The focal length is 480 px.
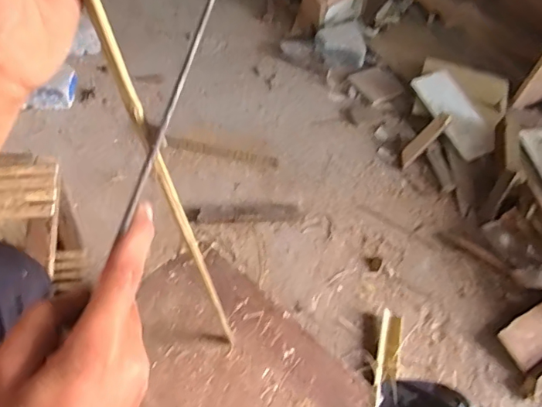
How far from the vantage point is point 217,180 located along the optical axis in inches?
41.06

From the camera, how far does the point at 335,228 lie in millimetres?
1012

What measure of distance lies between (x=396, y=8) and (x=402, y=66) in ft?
0.74

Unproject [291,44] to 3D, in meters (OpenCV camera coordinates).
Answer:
(0.060, -0.458, 1.384)

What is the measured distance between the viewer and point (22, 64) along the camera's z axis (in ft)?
0.62

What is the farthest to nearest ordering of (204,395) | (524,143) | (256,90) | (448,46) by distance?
1. (448,46)
2. (256,90)
3. (524,143)
4. (204,395)

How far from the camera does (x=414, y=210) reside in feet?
3.55

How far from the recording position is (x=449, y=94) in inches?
49.33

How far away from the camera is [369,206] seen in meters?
1.07

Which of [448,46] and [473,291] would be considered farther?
[448,46]

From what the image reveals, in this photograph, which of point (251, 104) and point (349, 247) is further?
point (251, 104)

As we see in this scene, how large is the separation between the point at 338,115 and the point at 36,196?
2.677ft

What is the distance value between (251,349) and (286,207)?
17.88 inches

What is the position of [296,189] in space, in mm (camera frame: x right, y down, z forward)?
(55, -30, 1049)

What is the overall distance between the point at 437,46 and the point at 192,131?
0.80 meters

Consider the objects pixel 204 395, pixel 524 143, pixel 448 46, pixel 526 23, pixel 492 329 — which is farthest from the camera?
pixel 526 23

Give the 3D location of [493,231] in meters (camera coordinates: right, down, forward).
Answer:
(0.476, 0.061, 1.051)

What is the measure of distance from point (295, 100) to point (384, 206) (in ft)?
1.23

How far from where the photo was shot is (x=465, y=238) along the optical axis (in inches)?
41.49

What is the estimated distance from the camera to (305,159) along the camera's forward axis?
3.657 ft

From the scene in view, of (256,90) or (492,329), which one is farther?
(256,90)

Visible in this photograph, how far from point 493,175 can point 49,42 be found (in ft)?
3.73

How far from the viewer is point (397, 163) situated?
1.17 m
